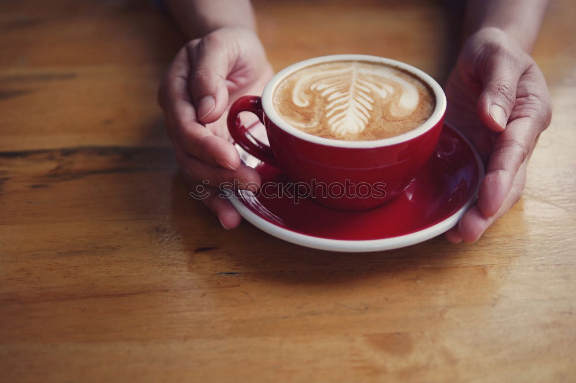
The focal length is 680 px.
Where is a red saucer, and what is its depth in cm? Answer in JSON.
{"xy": [377, 222], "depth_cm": 41.3}
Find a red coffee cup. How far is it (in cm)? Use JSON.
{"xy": [334, 156], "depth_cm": 38.8}
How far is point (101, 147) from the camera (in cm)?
51.8
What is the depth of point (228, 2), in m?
0.60
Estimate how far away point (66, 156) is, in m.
0.51
